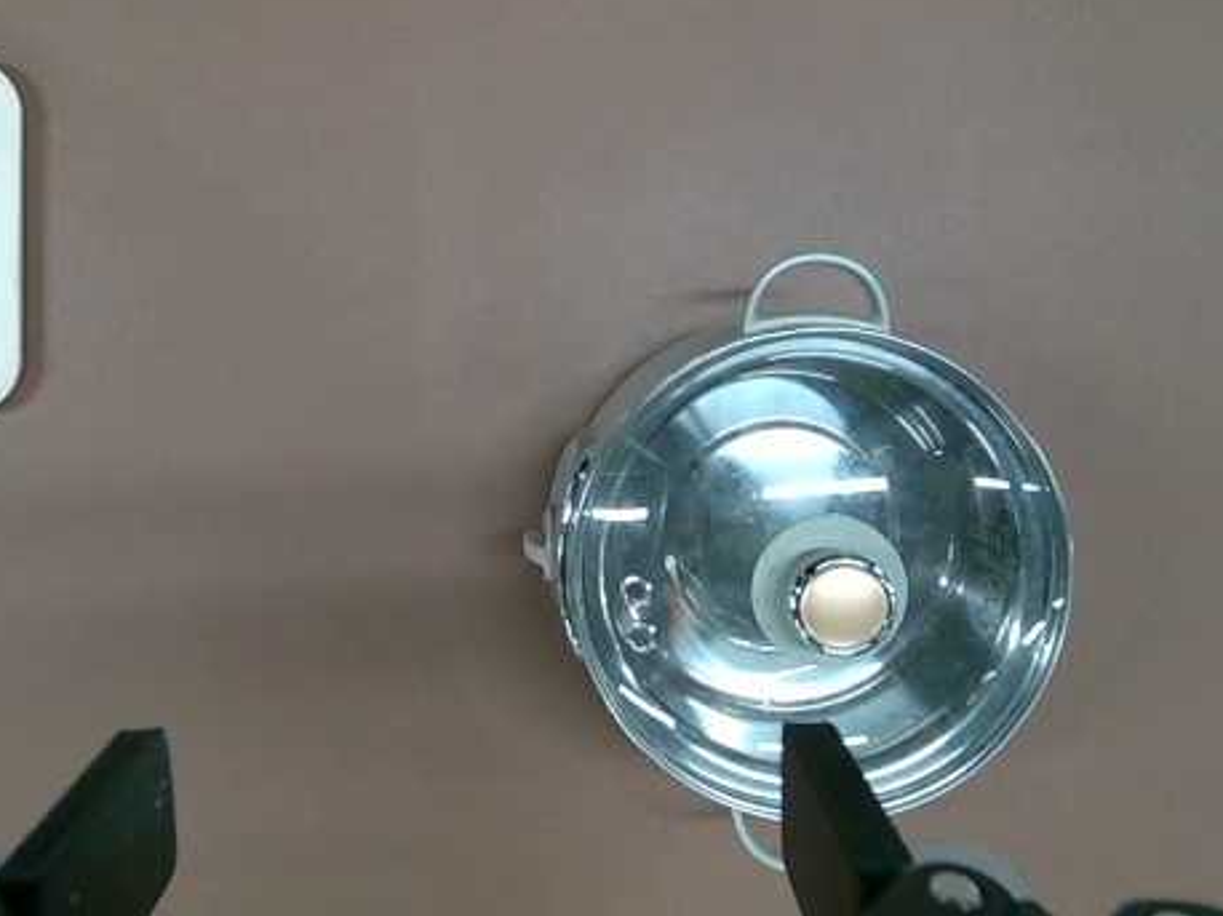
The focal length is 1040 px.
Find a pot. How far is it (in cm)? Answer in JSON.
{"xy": [821, 580], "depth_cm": 44.5}
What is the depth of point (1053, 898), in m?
0.625
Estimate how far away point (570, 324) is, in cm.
63.0
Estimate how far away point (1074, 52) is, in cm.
61.3
